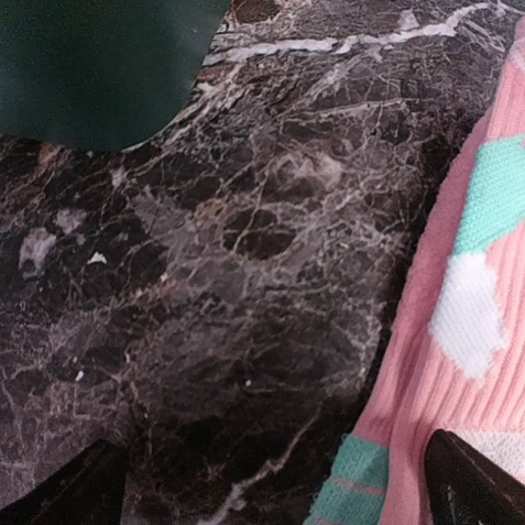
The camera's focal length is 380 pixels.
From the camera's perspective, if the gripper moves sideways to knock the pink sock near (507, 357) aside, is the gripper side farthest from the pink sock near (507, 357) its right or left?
left

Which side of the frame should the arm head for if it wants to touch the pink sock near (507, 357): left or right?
right

